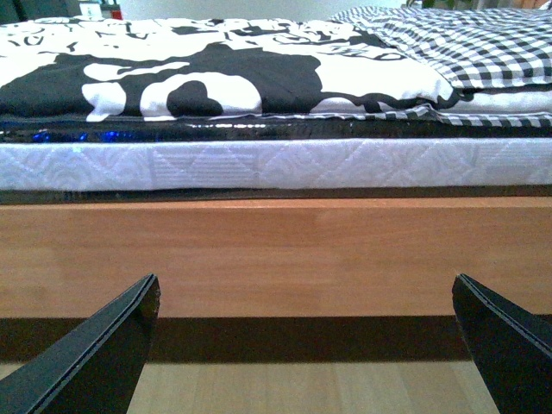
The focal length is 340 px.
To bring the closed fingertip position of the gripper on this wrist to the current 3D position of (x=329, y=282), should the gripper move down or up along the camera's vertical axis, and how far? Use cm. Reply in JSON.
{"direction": "down", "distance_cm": 6.2}

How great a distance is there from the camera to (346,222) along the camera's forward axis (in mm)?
360

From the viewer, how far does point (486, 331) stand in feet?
0.277

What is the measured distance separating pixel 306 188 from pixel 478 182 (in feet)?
0.611

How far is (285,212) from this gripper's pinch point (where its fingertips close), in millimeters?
254

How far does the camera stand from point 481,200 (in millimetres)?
365

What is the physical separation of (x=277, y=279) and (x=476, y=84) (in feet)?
0.991

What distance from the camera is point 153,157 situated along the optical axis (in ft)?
1.120

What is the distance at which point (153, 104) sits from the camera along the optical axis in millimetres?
335

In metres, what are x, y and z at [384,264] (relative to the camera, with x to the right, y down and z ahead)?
(0.123, 0.061, 0.388)

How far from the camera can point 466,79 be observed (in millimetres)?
364

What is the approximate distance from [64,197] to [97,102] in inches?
4.13

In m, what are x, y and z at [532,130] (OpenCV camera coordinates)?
(0.263, -0.082, 0.348)

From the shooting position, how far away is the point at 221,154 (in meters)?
0.344

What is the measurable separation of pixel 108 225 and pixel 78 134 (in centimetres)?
9.4

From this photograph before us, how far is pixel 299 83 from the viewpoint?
1.175 ft

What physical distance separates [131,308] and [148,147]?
0.285 metres

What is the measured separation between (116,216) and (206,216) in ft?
0.301

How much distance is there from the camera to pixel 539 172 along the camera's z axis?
36.3cm

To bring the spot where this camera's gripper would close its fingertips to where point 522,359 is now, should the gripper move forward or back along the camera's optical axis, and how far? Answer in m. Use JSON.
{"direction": "back", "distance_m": 0.026}

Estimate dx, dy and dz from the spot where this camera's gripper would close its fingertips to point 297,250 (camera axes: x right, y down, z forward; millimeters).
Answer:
(16, 22, 277)

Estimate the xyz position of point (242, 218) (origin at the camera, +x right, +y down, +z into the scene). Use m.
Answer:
(-0.034, 0.008, 0.355)
